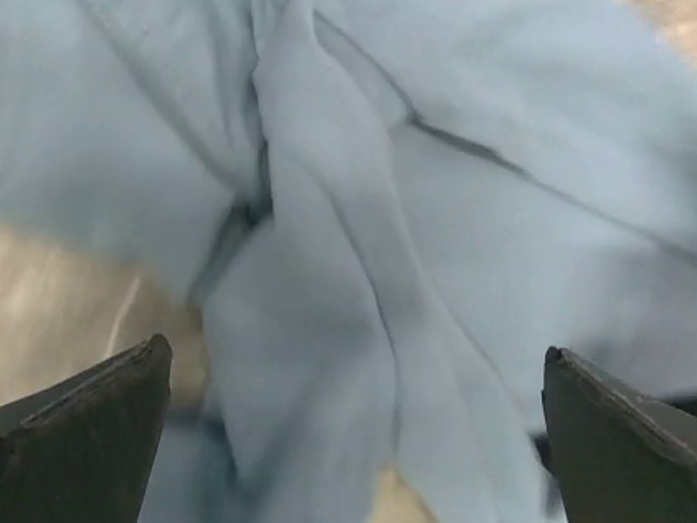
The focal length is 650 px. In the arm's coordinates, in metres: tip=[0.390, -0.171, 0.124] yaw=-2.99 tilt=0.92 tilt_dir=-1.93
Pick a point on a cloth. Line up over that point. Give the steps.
Cloth: at (380, 136)
Going straight down, the gripper lands at: (235, 309)
Gap right in the image: about 0.057 m
Gap up in the image: about 0.061 m
Image right, in the arm's axes = (cos(yaw), sin(yaw)) = (cos(-2.99), sin(-2.99)) = (-0.989, -0.151)
Image up, in the arm's axes = (-sin(yaw), cos(yaw)) = (0.151, -0.989)
Move = gap right * image right + gap up * image up = 0.057 * (-0.989, -0.151) + 0.061 * (0.151, -0.989) = (-0.047, -0.069) m
New position = tip + move = (0.390, -0.171) + (-0.047, -0.069) = (0.343, -0.240) m
Distance to move = sqrt((-0.047)^2 + (-0.069)^2) = 0.083 m
Lined up before moving (within 0.02 m)? 0.083 >= 0.02, so no
